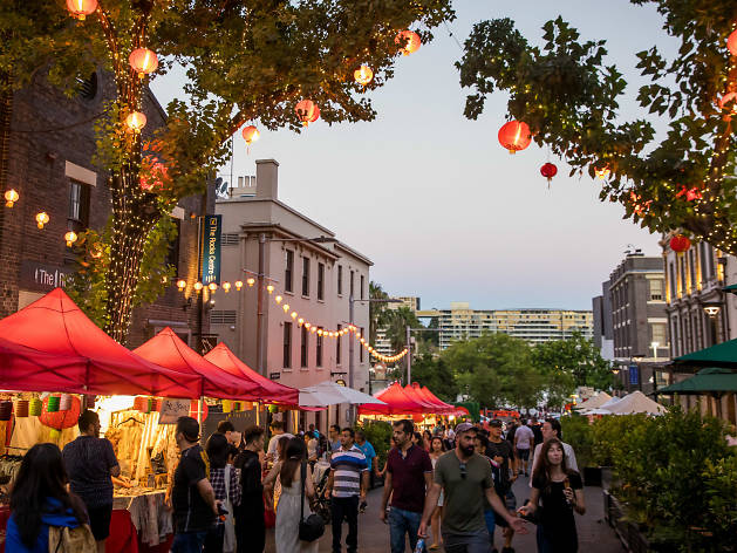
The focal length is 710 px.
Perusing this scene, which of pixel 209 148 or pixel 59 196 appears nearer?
pixel 209 148

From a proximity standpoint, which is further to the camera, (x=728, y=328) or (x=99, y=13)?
(x=728, y=328)

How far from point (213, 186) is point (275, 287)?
771 cm

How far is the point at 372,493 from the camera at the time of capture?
799 inches

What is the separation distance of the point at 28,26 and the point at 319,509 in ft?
33.5

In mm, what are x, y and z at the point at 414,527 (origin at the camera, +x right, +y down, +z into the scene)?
(561, 3089, 8773)

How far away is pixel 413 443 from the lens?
9289mm

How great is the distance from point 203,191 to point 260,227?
1774 cm

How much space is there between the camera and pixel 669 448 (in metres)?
8.37

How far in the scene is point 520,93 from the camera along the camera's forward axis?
835 centimetres

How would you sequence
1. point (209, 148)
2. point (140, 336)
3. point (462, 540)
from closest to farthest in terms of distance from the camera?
point (462, 540)
point (209, 148)
point (140, 336)

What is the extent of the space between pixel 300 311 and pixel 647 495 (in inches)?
983

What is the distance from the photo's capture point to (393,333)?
255 feet

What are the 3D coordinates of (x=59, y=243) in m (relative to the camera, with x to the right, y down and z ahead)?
(-6.92, -0.75, 15.98)

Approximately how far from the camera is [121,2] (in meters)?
11.5

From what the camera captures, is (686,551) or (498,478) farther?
(498,478)

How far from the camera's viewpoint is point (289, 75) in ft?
39.5

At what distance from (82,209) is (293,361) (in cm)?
1634

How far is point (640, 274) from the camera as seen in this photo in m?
62.7

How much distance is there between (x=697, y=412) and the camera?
8.64 meters

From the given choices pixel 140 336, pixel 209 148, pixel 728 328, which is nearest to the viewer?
pixel 209 148

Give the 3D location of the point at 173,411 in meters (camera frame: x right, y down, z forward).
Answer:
(-3.30, 2.29, 12.10)

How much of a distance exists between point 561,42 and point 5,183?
11.7 meters
